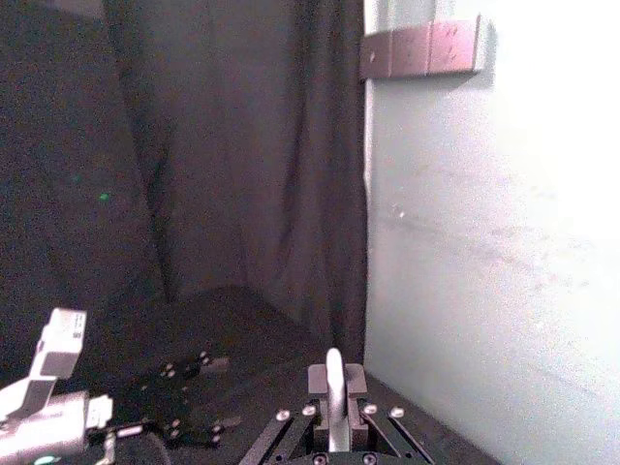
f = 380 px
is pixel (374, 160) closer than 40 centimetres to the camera No.
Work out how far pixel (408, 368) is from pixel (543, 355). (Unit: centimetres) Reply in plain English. The vector from pixel (408, 368) to pixel (543, 355) has a length of 34.4 centimetres.
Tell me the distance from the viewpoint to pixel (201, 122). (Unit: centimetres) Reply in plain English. In camera coordinates, pixel (201, 122) has a depth of 78.6 centimetres.
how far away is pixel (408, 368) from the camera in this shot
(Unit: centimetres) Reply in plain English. From the lens, pixel (408, 368) is about 96.3 centimetres away.
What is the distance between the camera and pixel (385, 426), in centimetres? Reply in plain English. The camera sees pixel (385, 426) at a depth of 12.2 centimetres.
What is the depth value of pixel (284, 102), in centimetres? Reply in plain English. The camera is separated from pixel (284, 102) by 83.3 centimetres.
